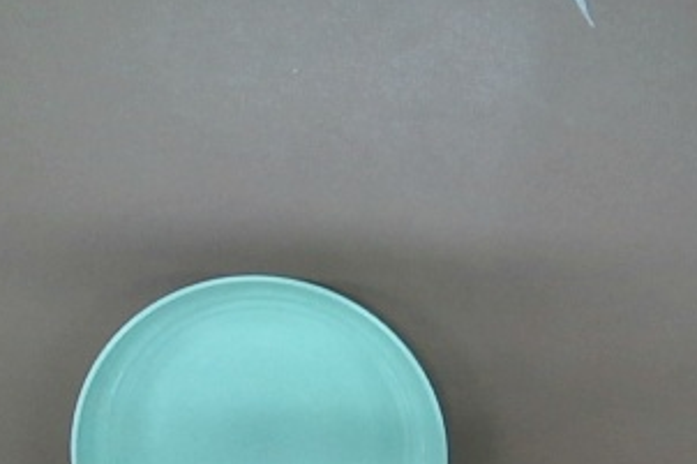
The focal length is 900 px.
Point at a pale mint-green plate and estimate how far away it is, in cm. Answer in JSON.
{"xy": [261, 455], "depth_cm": 49.3}
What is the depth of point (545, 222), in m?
0.467
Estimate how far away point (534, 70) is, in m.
0.452
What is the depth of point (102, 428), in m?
0.482
